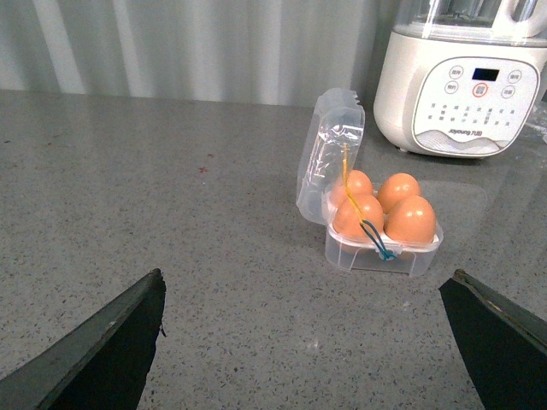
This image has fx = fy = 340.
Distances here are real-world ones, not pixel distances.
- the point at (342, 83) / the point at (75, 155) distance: 525 millimeters.
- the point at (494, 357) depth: 81 millimeters.
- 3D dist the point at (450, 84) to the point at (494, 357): 451 millimeters.
